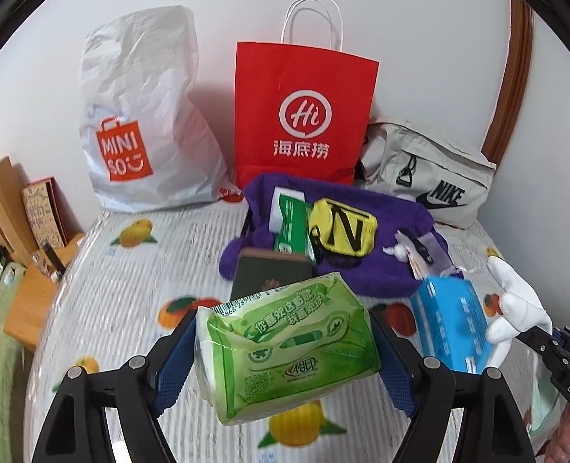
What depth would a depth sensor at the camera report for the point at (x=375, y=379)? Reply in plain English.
The depth is 214 mm.

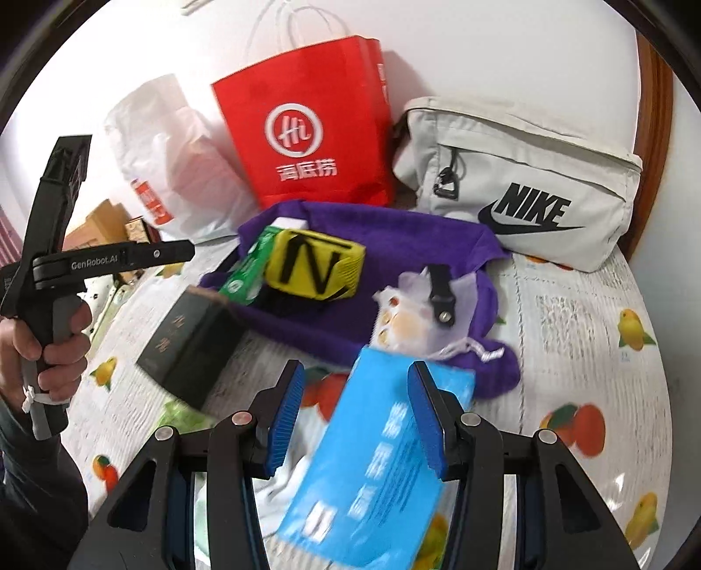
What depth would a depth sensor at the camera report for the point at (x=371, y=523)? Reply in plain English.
The depth is 116 mm.

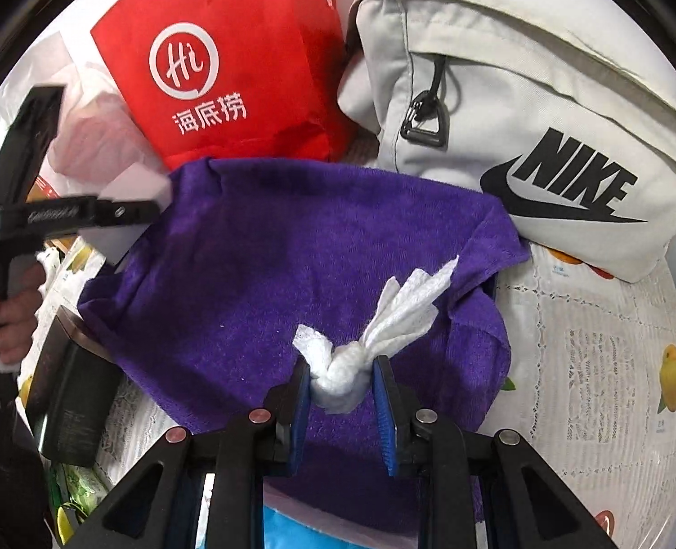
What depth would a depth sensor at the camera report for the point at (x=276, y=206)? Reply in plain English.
The depth is 239 mm.

